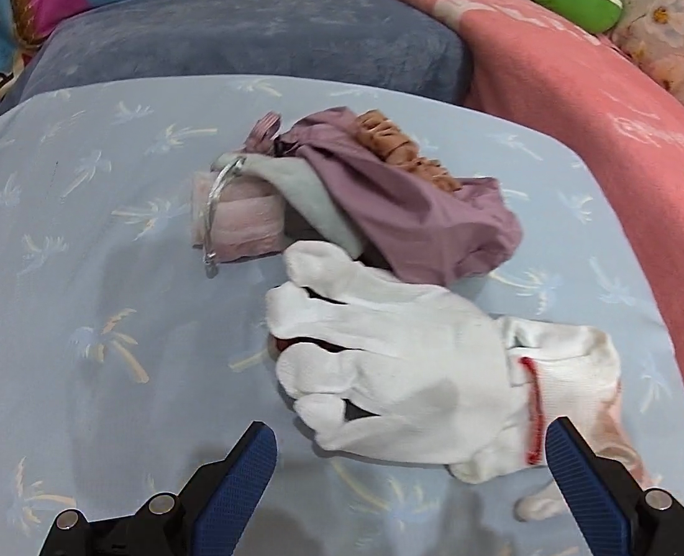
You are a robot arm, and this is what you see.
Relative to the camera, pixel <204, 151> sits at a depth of 26.1cm.
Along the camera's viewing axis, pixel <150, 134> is 27.1cm out.
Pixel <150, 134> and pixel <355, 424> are 27.4cm apart.
